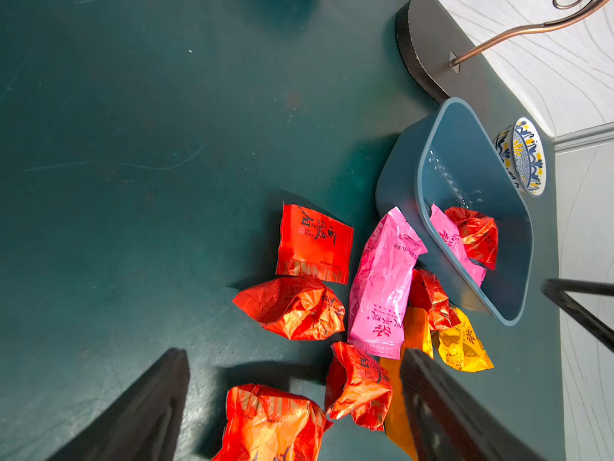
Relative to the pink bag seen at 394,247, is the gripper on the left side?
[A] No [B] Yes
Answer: B
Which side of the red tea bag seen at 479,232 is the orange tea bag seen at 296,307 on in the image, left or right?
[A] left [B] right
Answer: A
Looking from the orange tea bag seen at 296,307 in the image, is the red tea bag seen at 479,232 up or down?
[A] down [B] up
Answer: B
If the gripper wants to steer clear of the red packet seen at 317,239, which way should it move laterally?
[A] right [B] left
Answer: B
